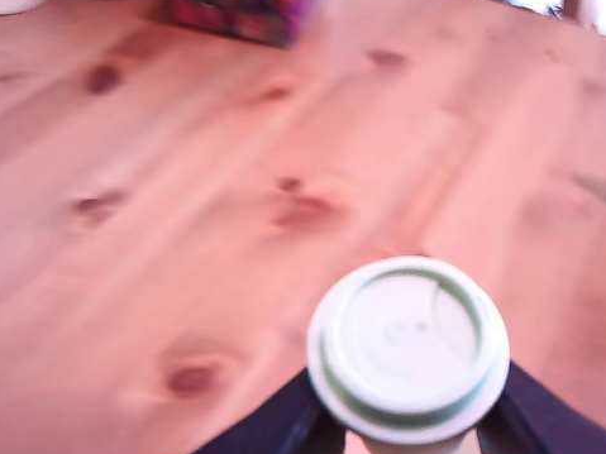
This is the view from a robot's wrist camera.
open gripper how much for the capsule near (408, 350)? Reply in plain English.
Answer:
Probably around 3.2 cm.
